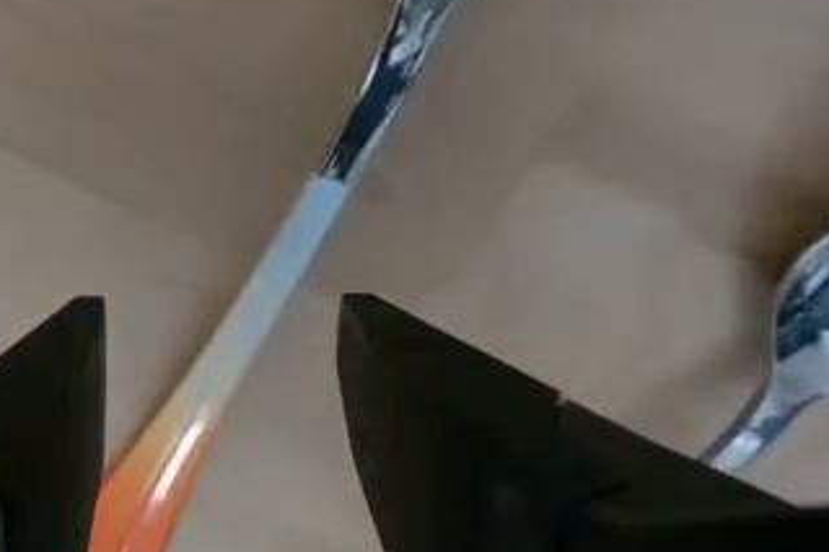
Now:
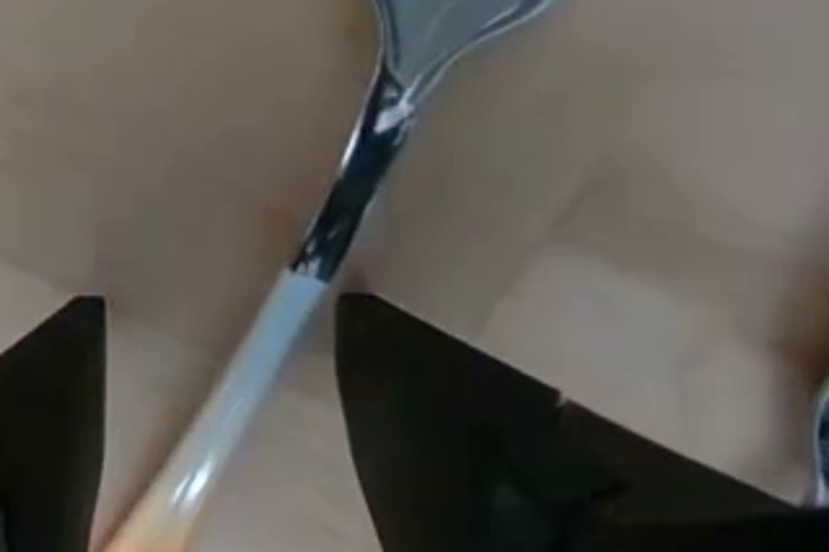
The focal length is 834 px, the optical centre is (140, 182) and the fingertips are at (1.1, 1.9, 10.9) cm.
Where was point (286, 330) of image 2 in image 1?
[310, 237]
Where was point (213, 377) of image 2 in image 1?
[236, 288]
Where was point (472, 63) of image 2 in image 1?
out of view
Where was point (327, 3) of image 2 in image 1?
out of view
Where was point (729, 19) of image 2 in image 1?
out of view
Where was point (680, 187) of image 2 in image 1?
[660, 107]
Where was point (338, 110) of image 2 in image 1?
[360, 31]
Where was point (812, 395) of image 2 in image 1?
[770, 292]
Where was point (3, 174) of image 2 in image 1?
[49, 89]
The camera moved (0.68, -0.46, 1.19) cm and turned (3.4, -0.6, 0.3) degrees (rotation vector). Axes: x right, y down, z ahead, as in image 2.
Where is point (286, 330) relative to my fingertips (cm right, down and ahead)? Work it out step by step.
Match in image 1: (310, 237)
Lens distortion: small
Without the rotation = (310, 237) rotated by (-3.4, 0.6, -0.3) degrees = (321, 286)
Parallax in y = 286 − 330 = -44 px
Pixels from centre = 286 − 182 = 104 px
Depth = (focal length × move down − pixels from centre × move ahead) ÷ parallax = (834 × (-0.46) − 104 × 1.19) ÷ (-44) = (-383.64 − 123.76) ÷ (-44) = -507.4 ÷ (-44) = 11.5 cm
Right of the camera = (x − centre x) × depth ÷ focal length = (286 − 140) × 11.5 ÷ 834 = 2.0 cm
Down from the camera = (y − centre y) × depth ÷ focal length = (330 − 182) × 11.5 ÷ 834 = 2.0 cm
Offset = (right, down, depth) − fingertips = (2.0, 2.0, 11.5) − (1.1, 1.9, 10.9) = (0.9, 0.1, 0.6) cm
Between the fingers? yes
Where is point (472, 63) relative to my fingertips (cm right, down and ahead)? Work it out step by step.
Match in image 1: out of view, so can't triangulate
Estimated depth ≈ 9.5 cm
Right of the camera = (x − centre x) × depth ÷ focal length = (472 − 140) × 9.5 ÷ 834 = 3.8 cm
Down from the camera = (y − centre y) × depth ÷ focal length = (63 − 182) × 9.5 ÷ 834 = -1.4 cm
Offset = (right, down, depth) − fingertips = (3.8, -1.4, 9.5) − (1.1, 1.9, 10.9) = (2.7, -3.3, -1.4) cm
Between the fingers? no
